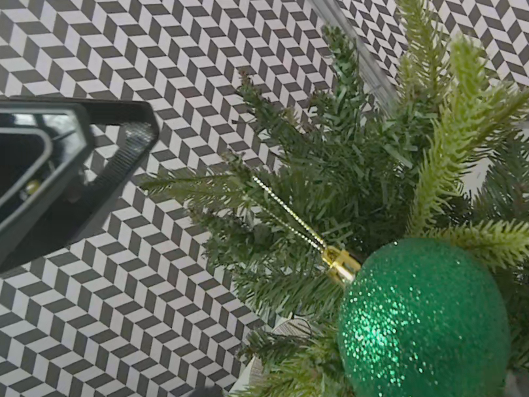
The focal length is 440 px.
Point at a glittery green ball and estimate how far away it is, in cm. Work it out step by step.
Location: (423, 322)
Endpoints: (341, 352), (506, 317)
Span in the image = sqrt((506 - 341)**2 + (352 - 317)**2) = 169 px
Physical span ~ 5.3 cm
Distance = focal length * physical span / span in the image = 440 * 5.3 / 169 = 13.8 cm
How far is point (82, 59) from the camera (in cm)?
65.7
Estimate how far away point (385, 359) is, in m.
0.133
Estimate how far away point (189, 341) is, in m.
0.775
